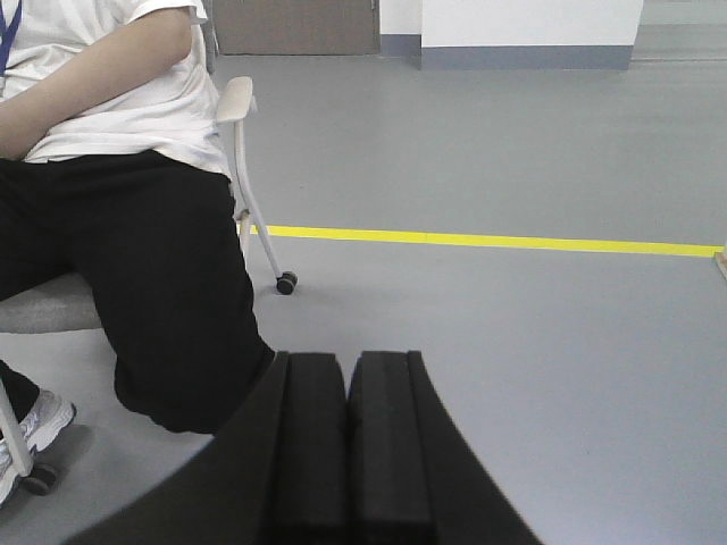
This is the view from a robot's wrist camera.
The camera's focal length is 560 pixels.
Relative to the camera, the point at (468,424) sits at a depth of 1.155 meters.
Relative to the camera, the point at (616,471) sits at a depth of 1.049 meters.
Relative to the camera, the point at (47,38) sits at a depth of 0.890 meters.
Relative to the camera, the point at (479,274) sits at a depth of 1.542 meters.
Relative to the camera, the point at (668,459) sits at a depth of 1.062 meters.
